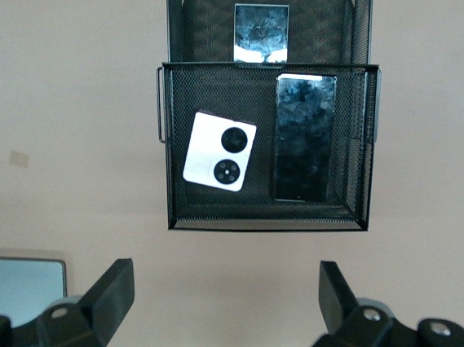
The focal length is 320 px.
<question>How big is the sideways gap from the hand to the lilac phone at (220, 151), and which way? [centimetres]</question>
<answer>From here, 2.3 centimeters to the left.</answer>
<question>Determine whether the long black phone at (303, 138) is within 20 centimeters of the end-effector fingertips. (yes/no)</question>
<answer>no</answer>
<question>Which vertical way does the arm shift, in its camera's picture, to aim straight at the small dark phone at (261, 33)?</question>
<answer>It's up.</answer>
